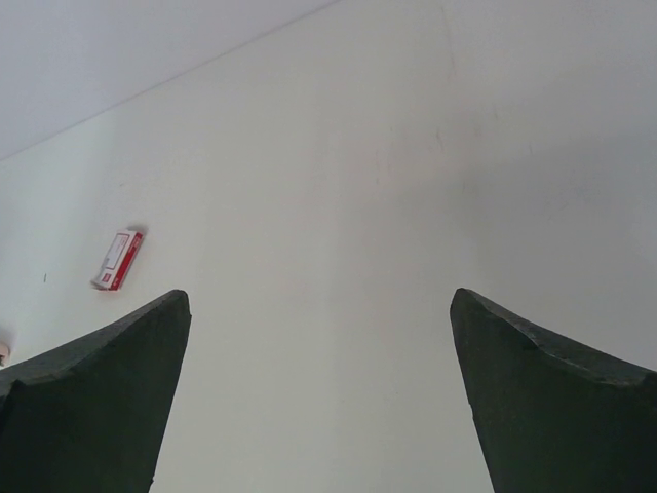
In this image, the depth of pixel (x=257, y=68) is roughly 21.7 inches.
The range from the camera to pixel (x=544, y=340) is 3.9 inches.
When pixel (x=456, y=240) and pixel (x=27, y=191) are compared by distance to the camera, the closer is pixel (x=456, y=240).
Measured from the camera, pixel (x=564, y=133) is 12.9 inches away.
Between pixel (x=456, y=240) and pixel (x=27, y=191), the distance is 26.8 inches.
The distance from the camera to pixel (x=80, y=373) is 3.2 inches.
